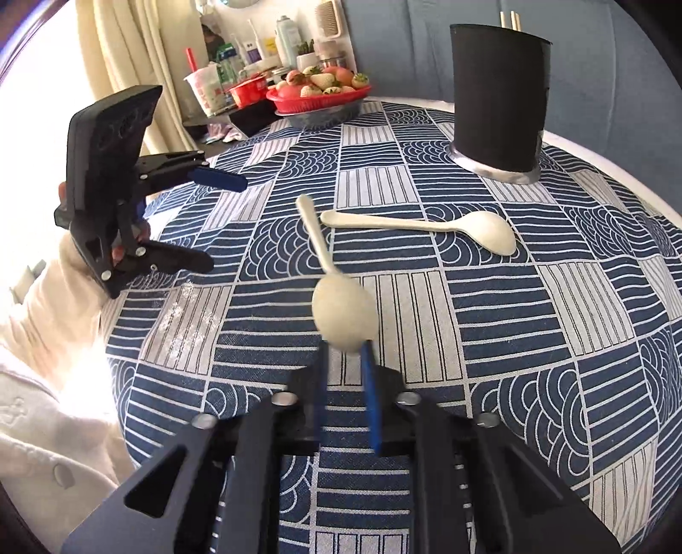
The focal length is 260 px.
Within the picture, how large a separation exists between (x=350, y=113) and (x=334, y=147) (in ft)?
0.353

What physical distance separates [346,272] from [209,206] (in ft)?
0.689

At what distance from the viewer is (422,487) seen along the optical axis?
4.3 cm

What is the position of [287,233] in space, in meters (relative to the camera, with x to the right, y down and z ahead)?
(-0.043, -0.041, 0.210)

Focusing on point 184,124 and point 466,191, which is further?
point 184,124

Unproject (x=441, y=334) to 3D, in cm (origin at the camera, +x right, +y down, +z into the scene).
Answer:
(5.5, 2.7, 13.2)

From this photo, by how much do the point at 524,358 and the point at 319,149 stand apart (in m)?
0.327

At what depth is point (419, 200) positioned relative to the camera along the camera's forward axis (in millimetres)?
209

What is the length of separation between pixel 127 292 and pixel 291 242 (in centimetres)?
19.1

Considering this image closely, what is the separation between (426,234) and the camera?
0.181 meters

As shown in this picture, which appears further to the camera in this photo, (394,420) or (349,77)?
(349,77)

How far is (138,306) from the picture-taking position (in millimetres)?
192

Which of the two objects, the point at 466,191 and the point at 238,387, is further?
the point at 466,191

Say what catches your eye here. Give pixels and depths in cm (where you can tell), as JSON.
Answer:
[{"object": "cream spoon", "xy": [341, 313], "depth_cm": 12.5}, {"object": "cluttered shelf", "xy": [239, 56]}]

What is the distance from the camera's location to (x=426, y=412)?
2.78 inches

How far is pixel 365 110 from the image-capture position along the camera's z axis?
16.17 inches

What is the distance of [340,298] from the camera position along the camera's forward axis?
0.128 m

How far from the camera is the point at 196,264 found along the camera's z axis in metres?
0.147
